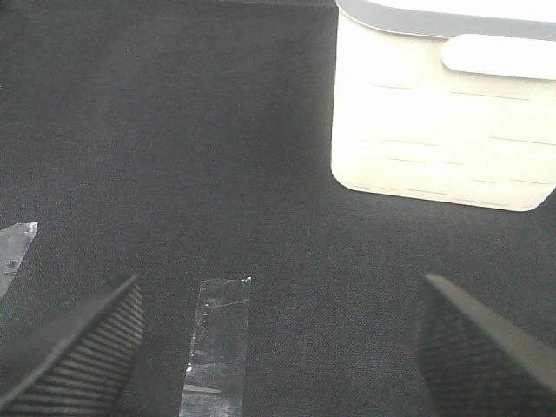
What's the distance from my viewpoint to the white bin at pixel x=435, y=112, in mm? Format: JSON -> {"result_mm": 341}
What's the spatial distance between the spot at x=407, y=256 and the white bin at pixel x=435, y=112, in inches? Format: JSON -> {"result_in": 5.3}
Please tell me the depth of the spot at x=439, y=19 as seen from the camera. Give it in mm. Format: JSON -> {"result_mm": 275}
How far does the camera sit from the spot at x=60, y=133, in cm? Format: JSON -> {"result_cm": 49.3}
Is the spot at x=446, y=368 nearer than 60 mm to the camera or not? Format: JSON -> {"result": false}
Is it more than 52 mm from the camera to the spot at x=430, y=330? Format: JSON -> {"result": true}
